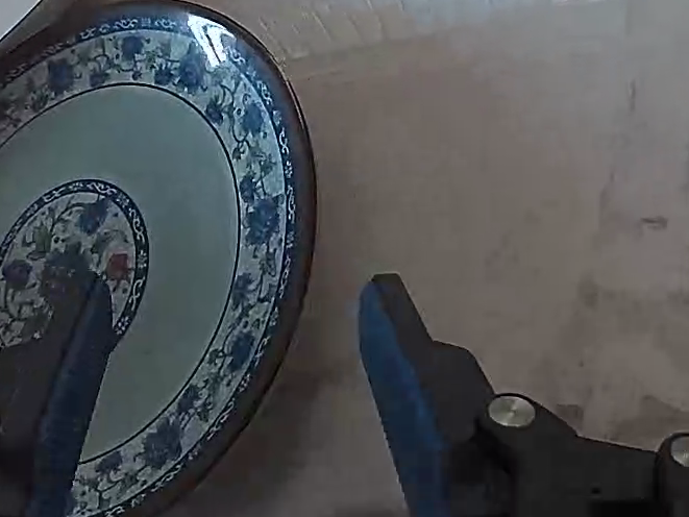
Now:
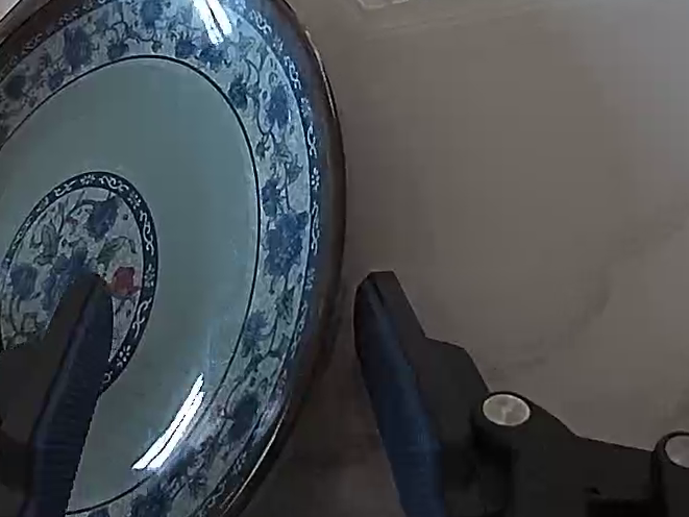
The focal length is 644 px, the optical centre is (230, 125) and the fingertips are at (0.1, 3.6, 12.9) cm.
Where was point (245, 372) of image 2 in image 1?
[238, 319]
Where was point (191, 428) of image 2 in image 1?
[192, 372]
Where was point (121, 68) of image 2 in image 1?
[103, 93]
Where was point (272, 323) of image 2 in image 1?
[258, 279]
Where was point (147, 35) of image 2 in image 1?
[127, 67]
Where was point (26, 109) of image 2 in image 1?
[10, 129]
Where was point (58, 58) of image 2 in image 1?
[42, 85]
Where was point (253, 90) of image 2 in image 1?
[228, 108]
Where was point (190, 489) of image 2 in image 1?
[199, 415]
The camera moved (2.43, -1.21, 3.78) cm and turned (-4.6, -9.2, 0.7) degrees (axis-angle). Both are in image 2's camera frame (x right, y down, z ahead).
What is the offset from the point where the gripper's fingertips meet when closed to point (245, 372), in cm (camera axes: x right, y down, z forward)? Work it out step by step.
Match in image 1: (238, 319)
Lens distortion: small
Without the rotation = (238, 319) rotated by (4.6, 9.2, -0.7) degrees = (343, 265)
Shift in y = 265 - 372 = -107 px
Pixels from centre = 265 - 125 = 140 px
Depth = (focal length * move down - pixels from centre * move ahead) / shift = (644 * (-1.21) - 140 * 3.78) / (-107) = (-779.24 - 529.2) / (-107) = -1308.44 / (-107) = 12.2 cm
Right of the camera ≈ 0.3 cm
Down from the camera ≈ 4.9 cm
From the fingertips = (right, down, depth) - fingertips = (0.3, 4.9, 12.2) - (0.1, 3.6, 12.9) = (0.2, 1.3, -0.7) cm
Would the fingertips close on that exact spot? maybe
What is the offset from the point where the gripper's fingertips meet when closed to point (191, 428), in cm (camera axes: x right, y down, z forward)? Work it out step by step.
Match in image 1: (192, 372)
Lens distortion: too large to triangulate
Depth by eye ≈ 12.3 cm
Right of the camera ≈ -0.8 cm
Down from the camera ≈ 6.3 cm
From the fingertips = (right, down, depth) - fingertips = (-0.8, 6.3, 12.3) - (0.1, 3.6, 12.9) = (-0.9, 2.7, -0.6) cm
Would the fingertips close on that exact spot? no
